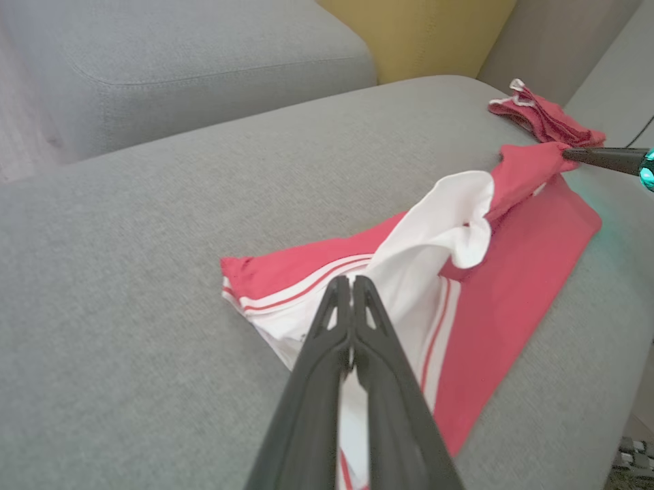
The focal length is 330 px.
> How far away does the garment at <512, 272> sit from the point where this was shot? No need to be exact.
295 millimetres.
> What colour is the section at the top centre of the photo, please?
Mustard yellow
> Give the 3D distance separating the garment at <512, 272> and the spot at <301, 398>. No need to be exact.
292 millimetres.
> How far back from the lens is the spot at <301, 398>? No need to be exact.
62 millimetres.
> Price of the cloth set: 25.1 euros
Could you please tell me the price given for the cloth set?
25.1 euros
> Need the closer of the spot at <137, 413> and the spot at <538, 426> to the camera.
The spot at <137, 413>.
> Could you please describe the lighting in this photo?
The scene is brightly and fairly evenly lit, with a slightly washed-out look.
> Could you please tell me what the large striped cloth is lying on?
A grey fabric-covered seat
